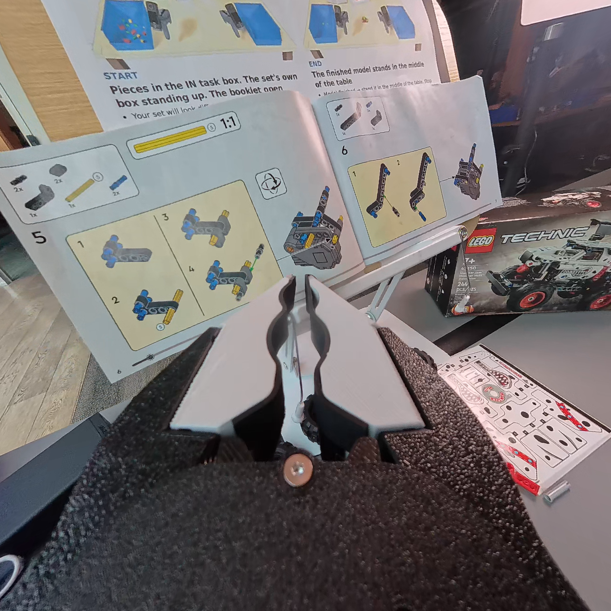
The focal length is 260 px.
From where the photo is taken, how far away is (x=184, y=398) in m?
0.070

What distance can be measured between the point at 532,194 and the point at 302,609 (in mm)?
483

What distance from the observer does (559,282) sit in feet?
1.086

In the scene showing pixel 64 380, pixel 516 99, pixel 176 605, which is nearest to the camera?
pixel 176 605

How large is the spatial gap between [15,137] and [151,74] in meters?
2.378

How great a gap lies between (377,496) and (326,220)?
0.161m

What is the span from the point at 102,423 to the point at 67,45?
0.326 metres

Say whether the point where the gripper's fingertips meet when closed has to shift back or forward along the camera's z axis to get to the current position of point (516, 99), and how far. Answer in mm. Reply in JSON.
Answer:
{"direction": "forward", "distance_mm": 2151}

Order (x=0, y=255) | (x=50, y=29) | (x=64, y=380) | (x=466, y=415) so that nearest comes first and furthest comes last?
(x=466, y=415) < (x=50, y=29) < (x=64, y=380) < (x=0, y=255)

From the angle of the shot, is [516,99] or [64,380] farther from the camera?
[516,99]

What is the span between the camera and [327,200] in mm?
180

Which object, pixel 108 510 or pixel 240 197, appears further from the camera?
pixel 240 197

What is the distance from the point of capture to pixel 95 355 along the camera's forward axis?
0.143 m

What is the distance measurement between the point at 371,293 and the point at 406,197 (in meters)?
0.265

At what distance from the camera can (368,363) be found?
82mm

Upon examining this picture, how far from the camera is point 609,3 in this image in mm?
324

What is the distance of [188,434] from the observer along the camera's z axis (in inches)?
2.44

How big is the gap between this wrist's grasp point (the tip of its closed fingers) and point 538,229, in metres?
0.320

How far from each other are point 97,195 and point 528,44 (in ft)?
12.677

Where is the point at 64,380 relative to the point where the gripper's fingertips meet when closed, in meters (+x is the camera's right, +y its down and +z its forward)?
(-1.305, 0.418, 1.235)

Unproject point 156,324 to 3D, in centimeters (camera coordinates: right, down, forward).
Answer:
(-9.0, 1.2, 15.4)

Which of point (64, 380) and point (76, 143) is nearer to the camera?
point (76, 143)

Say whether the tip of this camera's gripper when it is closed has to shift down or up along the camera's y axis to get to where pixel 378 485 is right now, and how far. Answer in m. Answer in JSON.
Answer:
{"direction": "down", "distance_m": 0.049}

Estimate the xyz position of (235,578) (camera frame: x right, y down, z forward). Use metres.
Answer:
(-0.011, 0.041, 0.039)

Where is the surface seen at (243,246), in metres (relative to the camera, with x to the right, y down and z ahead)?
(-0.039, -0.038, 0.163)

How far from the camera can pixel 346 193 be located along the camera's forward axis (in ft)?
0.649

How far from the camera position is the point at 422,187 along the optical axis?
0.224 metres
